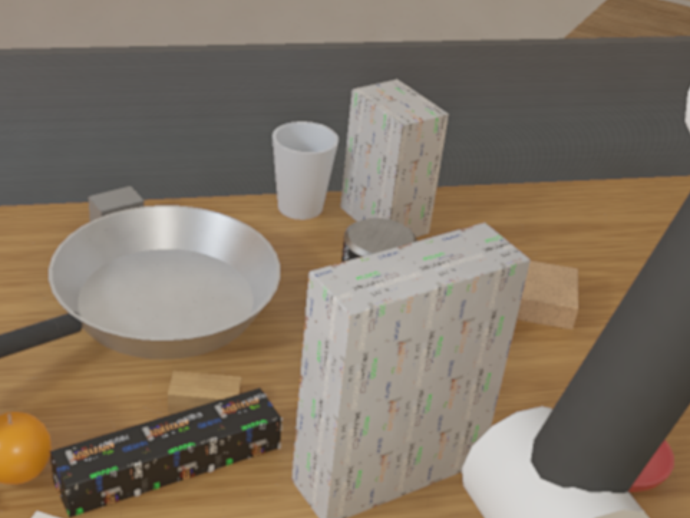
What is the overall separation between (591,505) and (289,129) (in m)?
0.687

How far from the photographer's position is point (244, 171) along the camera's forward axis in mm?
1461

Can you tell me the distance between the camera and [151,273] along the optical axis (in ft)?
3.703

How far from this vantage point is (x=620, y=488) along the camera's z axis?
27.24 inches

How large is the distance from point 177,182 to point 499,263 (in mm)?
743

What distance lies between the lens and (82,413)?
37.27 inches

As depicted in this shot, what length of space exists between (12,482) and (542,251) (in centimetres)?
67.5

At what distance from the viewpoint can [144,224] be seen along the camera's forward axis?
116.1 centimetres

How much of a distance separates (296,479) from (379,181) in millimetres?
419

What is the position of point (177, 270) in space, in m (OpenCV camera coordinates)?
(-0.187, 0.013, 1.137)

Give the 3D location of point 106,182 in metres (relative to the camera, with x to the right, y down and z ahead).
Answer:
(-0.332, -0.106, 1.423)

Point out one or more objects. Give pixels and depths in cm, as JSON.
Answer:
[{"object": "cup", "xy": [303, 168], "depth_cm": 120.2}, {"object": "box", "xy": [393, 155], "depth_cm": 115.6}]

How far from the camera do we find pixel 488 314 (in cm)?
82.4

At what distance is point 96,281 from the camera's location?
43.59 inches

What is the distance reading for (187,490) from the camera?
883mm
